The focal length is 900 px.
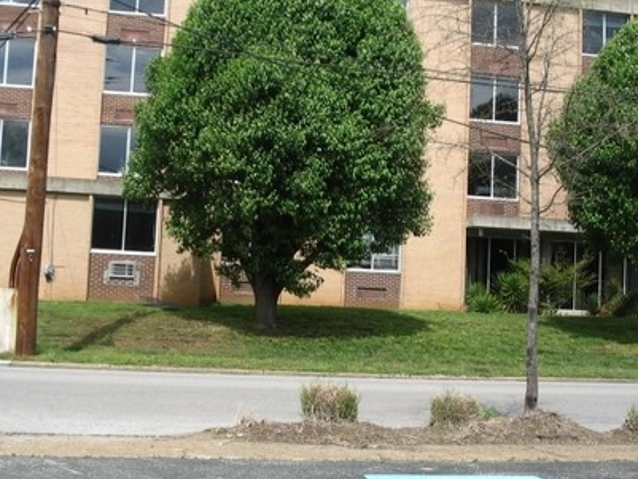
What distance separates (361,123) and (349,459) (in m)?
13.2

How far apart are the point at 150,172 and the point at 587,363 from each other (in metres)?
11.2

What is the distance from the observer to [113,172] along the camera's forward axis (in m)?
29.5

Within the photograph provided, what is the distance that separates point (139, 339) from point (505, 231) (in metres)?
16.7

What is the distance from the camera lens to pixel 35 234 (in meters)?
16.6

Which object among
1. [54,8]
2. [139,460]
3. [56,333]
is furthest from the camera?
[56,333]

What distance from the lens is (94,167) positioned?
95.7 feet

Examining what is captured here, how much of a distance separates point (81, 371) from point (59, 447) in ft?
25.8

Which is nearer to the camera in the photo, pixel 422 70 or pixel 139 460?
pixel 139 460

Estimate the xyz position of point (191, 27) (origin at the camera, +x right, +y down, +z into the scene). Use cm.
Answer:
(-299, -497, 2090)

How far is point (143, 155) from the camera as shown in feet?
69.8

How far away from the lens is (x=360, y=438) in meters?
8.98

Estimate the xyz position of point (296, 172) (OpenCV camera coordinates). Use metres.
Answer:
(-0.49, -1.46, 19.63)

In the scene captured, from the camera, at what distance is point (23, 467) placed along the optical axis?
713cm

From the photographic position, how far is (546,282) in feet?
104

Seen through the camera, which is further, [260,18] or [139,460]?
[260,18]

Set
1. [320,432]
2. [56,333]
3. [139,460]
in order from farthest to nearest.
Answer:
[56,333] > [320,432] > [139,460]

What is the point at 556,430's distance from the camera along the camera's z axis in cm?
954

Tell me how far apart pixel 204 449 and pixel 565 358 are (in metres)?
15.7

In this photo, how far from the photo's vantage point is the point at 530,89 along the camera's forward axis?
35.6ft

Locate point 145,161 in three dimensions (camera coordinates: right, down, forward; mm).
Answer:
(-4125, -1852, 21252)

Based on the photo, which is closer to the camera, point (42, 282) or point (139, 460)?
point (139, 460)

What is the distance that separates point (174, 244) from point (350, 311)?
6.24m
